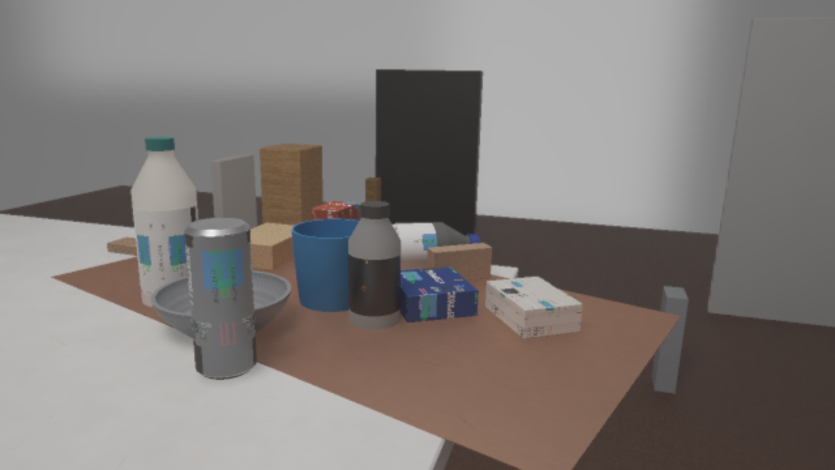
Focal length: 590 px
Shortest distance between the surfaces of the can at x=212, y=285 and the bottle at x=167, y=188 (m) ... 0.15
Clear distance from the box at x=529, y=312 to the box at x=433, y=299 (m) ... 0.02
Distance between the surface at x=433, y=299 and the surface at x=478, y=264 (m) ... 0.16
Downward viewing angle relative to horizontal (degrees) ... 15
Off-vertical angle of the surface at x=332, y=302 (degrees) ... 6
